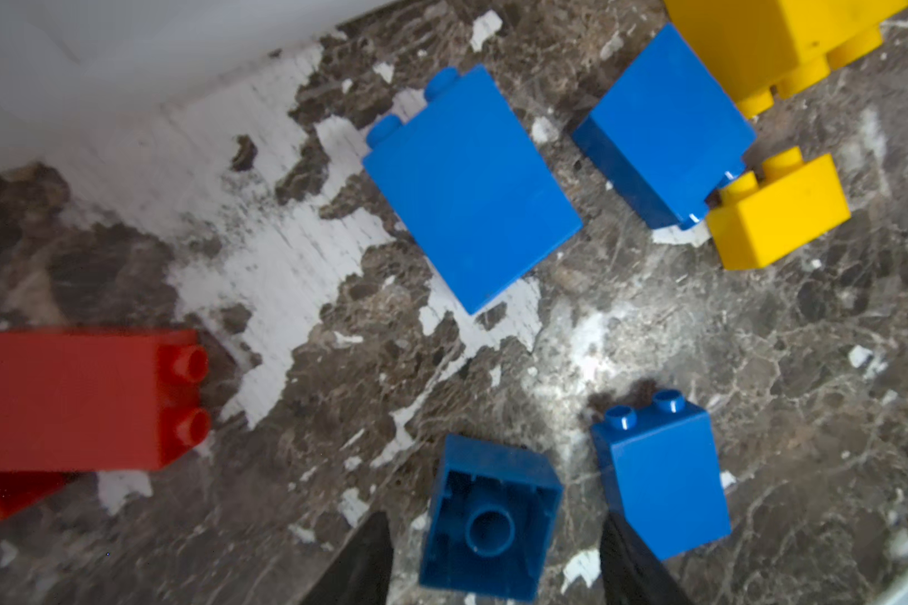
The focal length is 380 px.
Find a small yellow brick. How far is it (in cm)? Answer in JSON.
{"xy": [777, 212], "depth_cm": 10.7}
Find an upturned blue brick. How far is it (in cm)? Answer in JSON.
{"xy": [487, 542], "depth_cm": 10.2}
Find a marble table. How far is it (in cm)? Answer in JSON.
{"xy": [840, 391], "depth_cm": 13.3}
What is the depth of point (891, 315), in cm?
13.3
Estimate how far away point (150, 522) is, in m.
0.109
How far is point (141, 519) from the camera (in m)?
0.109
